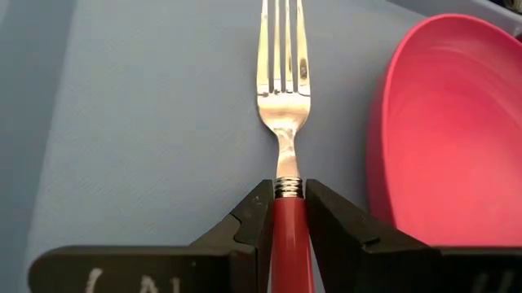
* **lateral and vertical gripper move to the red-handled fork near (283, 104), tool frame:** 1 mm left, then 32 mm up
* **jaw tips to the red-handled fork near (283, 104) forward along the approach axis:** 29 mm
